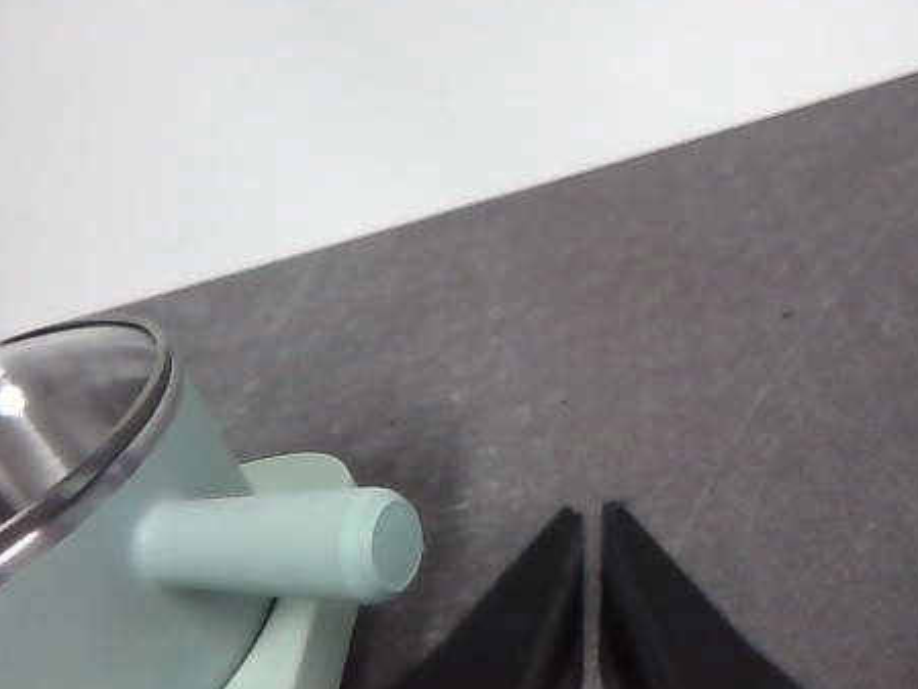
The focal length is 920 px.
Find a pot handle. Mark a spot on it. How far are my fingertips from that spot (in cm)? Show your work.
Where the fingertips would meet: pixel (594, 537), depth: about 12.3 cm
Pot handle: pixel (281, 546), depth: about 25.6 cm
Forward = object depth - fingertip depth = 25.6 - 12.3 = 13.3 cm
Right of the fingertips: about -8.6 cm
Down from the fingertips: about 3.4 cm
Straight-line distance = sqrt(forward^2 + right^2 + down^2) = sqrt(13.3^2 + (-8.6)^2 + 3.4^2) = 16.2 cm
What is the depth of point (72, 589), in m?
0.26
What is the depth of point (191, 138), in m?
0.74
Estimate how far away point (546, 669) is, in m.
0.09
